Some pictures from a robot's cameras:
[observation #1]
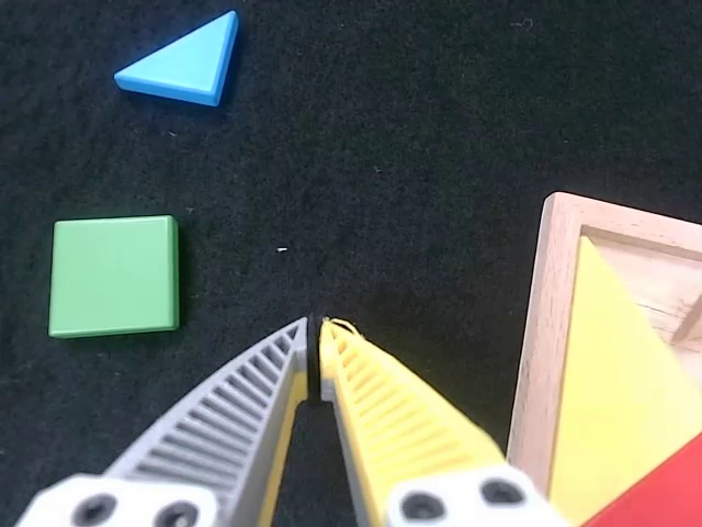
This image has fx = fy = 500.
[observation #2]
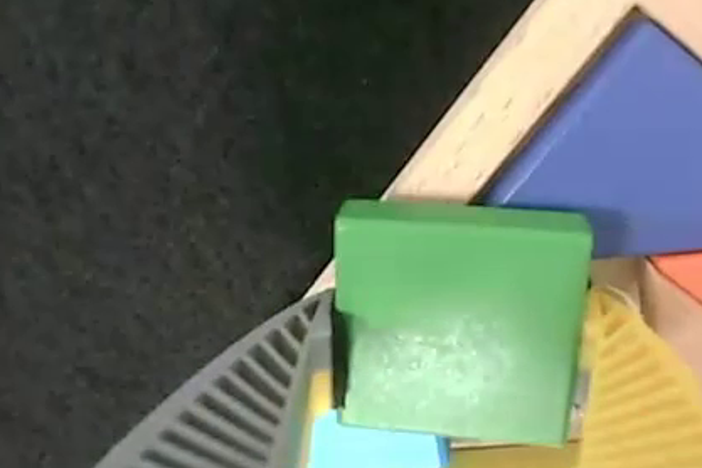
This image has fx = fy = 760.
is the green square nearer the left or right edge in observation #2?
right
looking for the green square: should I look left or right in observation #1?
left
